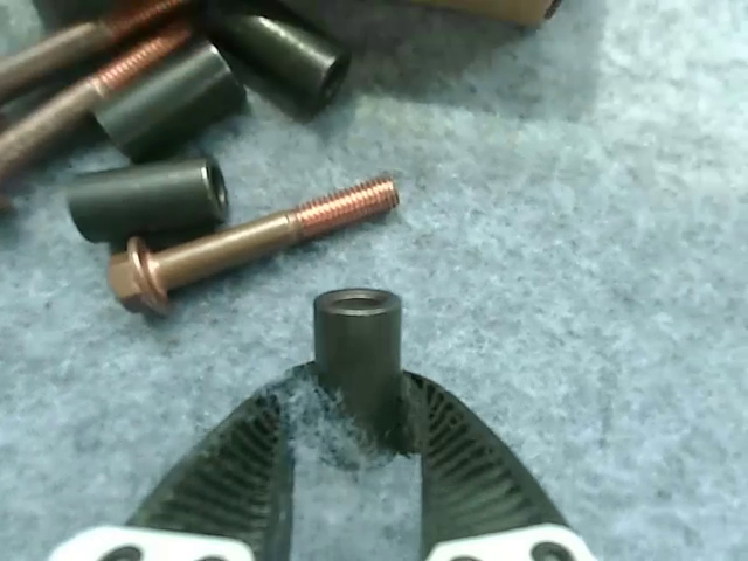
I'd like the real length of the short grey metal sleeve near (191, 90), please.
About 3 centimetres.
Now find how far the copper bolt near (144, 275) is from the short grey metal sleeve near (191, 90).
About 5 centimetres.
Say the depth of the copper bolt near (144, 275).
About 13 centimetres.
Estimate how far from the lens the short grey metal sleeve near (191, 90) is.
About 13 centimetres.
